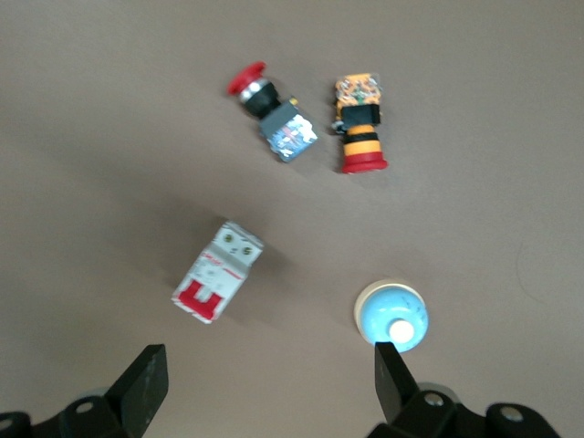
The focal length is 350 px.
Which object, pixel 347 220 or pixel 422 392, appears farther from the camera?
pixel 347 220

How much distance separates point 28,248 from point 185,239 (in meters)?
0.14

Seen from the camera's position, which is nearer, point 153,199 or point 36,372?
point 153,199

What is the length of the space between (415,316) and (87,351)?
30.6 centimetres

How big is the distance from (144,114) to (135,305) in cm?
17.3

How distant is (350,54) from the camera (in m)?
0.30

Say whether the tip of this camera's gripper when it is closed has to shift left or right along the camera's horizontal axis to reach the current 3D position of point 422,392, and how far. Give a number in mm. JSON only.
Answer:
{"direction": "right", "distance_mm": 50}

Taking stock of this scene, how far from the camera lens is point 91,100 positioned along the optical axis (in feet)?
0.98

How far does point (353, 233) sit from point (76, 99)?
0.879 ft

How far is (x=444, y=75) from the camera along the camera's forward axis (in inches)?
11.97

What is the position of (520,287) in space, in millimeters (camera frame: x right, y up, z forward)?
(216, -65, 334)

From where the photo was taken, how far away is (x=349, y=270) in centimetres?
32.9

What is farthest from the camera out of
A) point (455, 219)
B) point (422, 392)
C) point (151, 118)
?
point (455, 219)

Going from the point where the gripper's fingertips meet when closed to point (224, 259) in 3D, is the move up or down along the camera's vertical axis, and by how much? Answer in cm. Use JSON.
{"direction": "up", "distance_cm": 3.0}

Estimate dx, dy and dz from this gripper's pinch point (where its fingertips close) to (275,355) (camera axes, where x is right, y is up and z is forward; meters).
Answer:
(-0.007, -0.070, 0.176)

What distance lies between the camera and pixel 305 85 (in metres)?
0.30

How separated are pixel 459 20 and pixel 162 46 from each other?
0.25 meters

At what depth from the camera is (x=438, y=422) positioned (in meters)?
0.09

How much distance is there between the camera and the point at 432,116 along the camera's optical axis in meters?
0.31

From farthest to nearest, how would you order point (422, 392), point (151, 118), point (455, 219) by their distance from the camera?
point (455, 219) → point (151, 118) → point (422, 392)

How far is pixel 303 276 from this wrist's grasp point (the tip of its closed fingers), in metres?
0.17

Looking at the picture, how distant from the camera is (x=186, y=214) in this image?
1.038ft

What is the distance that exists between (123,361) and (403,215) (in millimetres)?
299

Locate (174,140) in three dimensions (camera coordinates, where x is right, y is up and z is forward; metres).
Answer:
(-0.104, 0.070, 0.306)

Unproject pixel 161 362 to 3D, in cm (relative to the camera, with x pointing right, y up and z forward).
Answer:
(-5.4, -5.9, 14.4)

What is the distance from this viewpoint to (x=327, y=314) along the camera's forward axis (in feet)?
1.10

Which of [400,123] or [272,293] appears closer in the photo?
[400,123]
